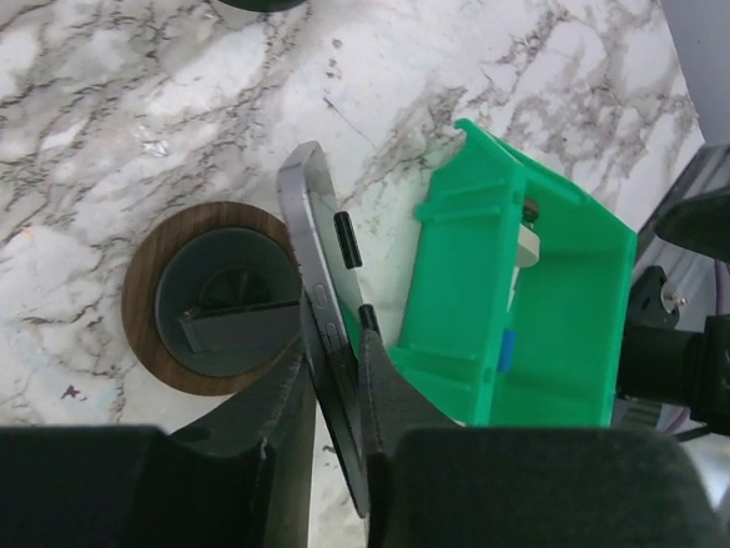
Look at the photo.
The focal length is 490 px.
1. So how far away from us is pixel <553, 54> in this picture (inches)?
roughly 15.3 in
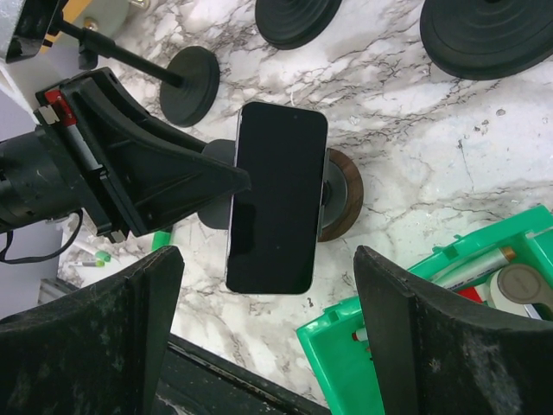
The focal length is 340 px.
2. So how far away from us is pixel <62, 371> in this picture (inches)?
roughly 2.7 in
